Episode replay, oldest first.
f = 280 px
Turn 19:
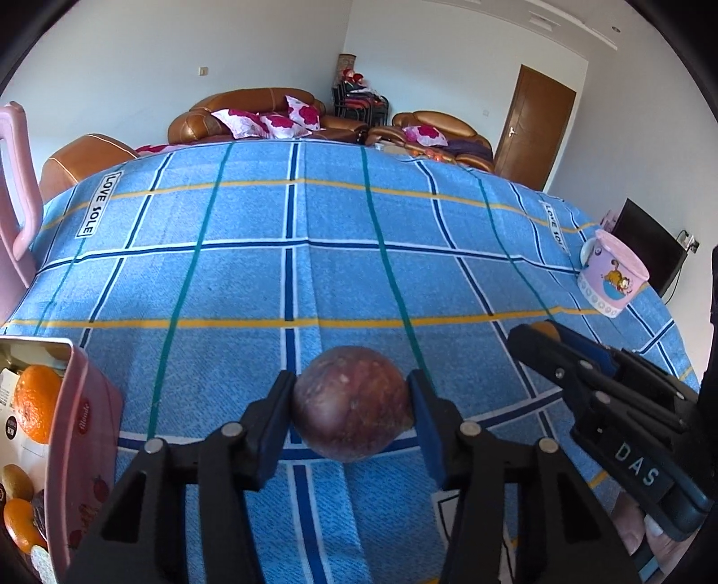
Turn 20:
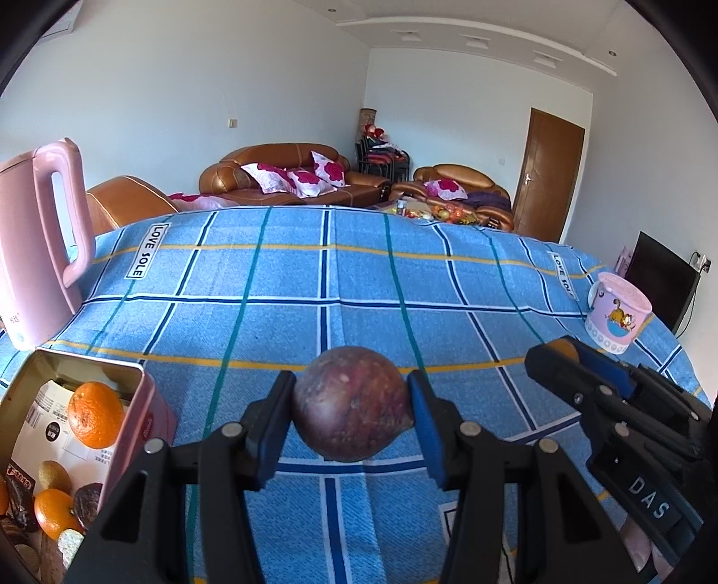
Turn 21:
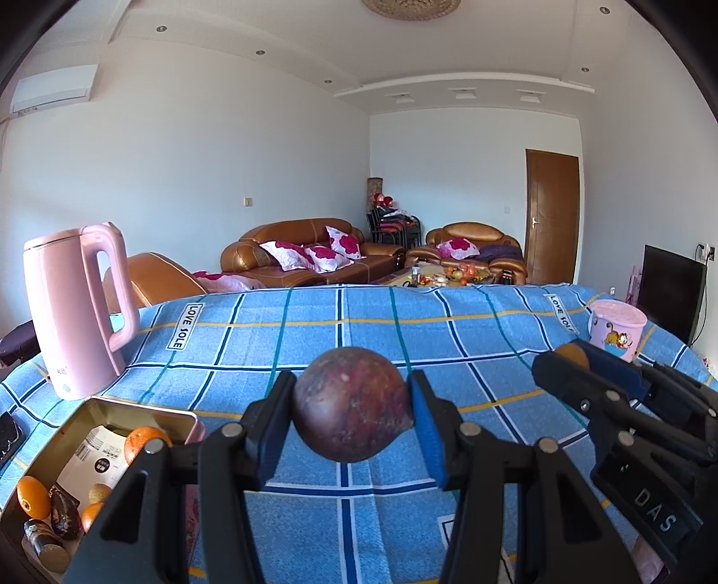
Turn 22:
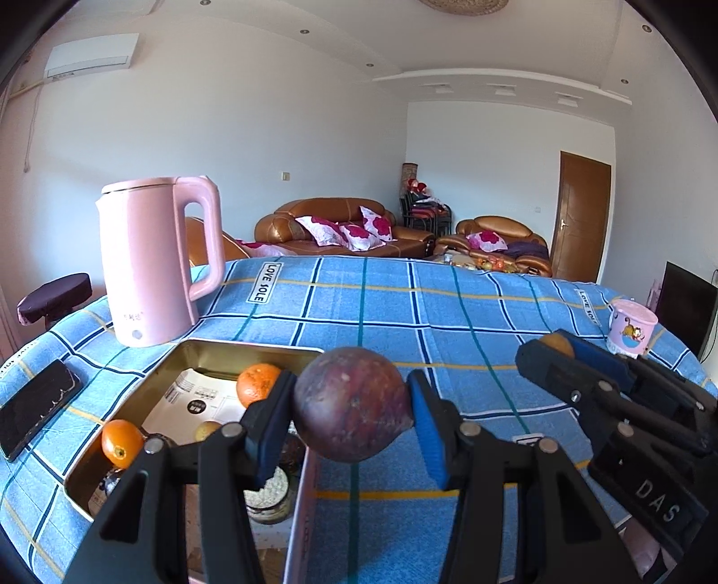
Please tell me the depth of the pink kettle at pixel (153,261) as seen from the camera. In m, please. 0.274 meters
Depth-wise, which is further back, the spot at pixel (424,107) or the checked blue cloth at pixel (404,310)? the spot at pixel (424,107)
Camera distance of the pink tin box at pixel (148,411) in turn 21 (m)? 0.172 meters
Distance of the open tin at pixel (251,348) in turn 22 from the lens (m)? 0.238 meters
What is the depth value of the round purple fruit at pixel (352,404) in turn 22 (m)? 0.092 meters
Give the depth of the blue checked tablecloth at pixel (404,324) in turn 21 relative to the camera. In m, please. 0.372 meters
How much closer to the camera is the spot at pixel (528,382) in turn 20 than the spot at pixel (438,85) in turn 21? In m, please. 2.477 meters
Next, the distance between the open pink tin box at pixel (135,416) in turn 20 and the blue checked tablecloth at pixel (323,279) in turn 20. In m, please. 0.218 meters
